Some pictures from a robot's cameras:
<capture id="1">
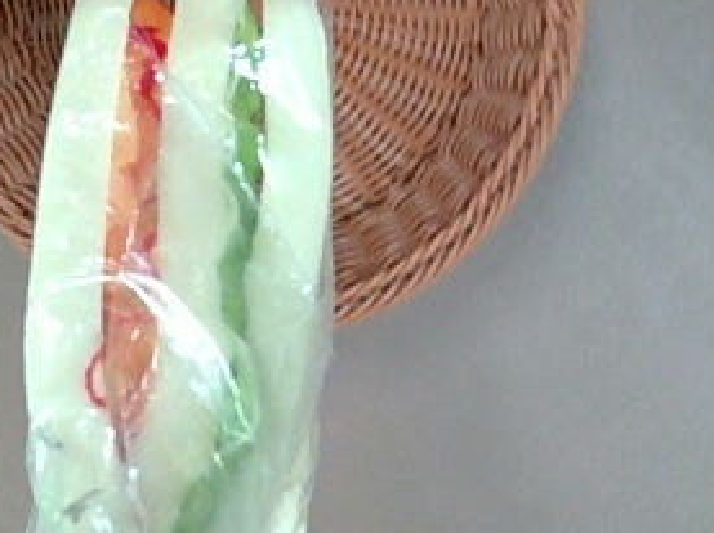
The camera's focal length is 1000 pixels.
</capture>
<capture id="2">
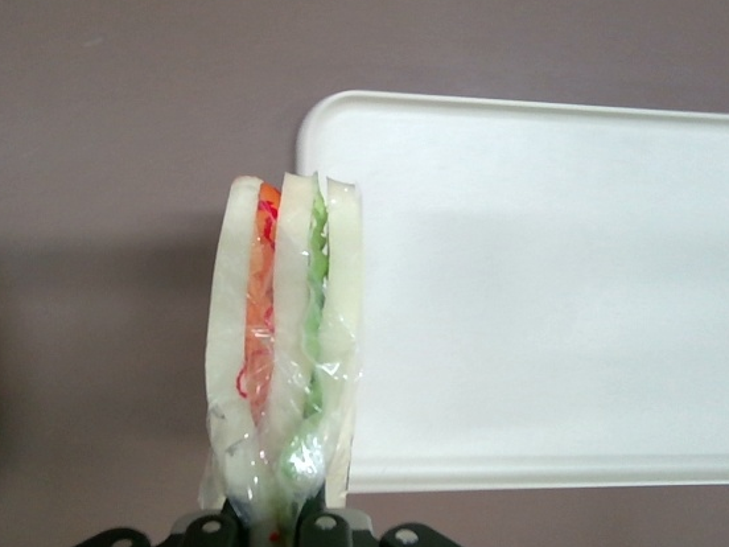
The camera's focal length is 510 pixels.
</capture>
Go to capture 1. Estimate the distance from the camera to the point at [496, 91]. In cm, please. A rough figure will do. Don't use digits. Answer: Forty-three centimetres.
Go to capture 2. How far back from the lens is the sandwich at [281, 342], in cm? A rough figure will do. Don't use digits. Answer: Fifteen centimetres.
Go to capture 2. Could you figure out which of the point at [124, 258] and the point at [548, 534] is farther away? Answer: The point at [548, 534].
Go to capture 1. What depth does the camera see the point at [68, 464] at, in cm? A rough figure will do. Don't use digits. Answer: Thirteen centimetres.
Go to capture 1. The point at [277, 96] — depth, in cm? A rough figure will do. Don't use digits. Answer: Fifteen centimetres.
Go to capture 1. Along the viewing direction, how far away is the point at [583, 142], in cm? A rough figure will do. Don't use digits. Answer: Forty-seven centimetres.
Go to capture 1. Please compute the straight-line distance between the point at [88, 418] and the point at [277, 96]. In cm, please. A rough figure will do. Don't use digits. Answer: Five centimetres.
